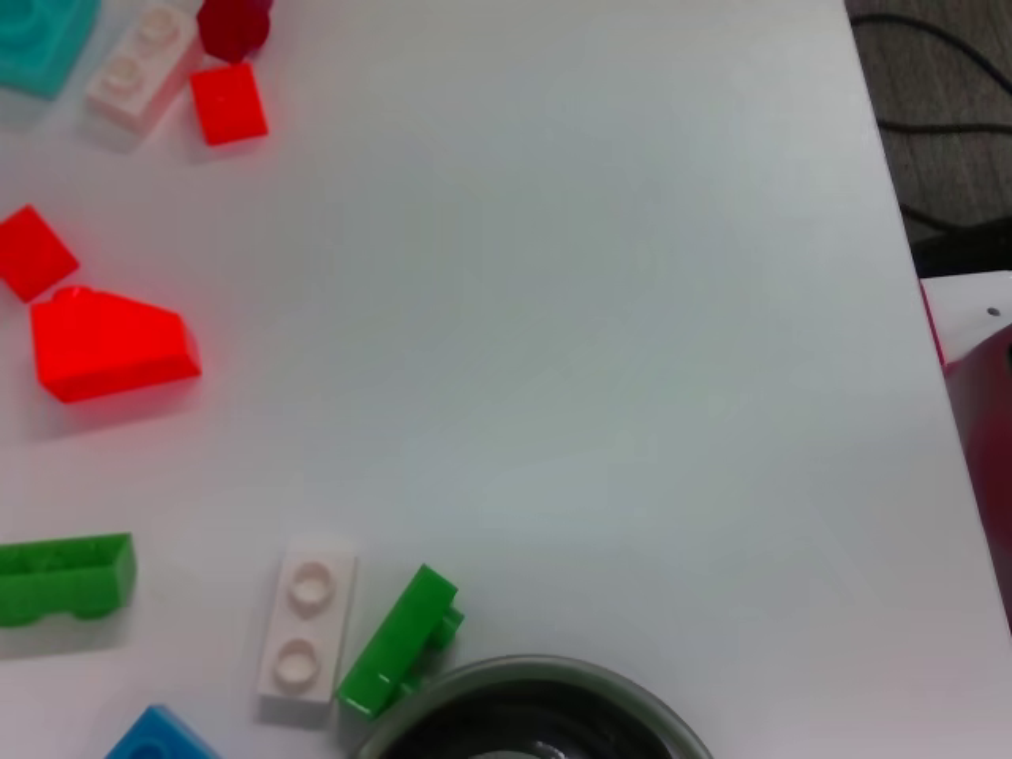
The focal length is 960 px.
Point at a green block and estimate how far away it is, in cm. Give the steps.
Location: (397, 638)
Opposite edges: (361, 712), (450, 582)
Span in pixels = √((450 − 361)² + (712 − 582)²) = 158 px
True span ≈ 3.2 cm
Distance from the camera = focal length × true span ÷ span in pixels = 960 × 3.2 ÷ 158 = 19.4 cm
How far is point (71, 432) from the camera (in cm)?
22.2
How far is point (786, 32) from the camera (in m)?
0.268
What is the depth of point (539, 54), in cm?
26.0
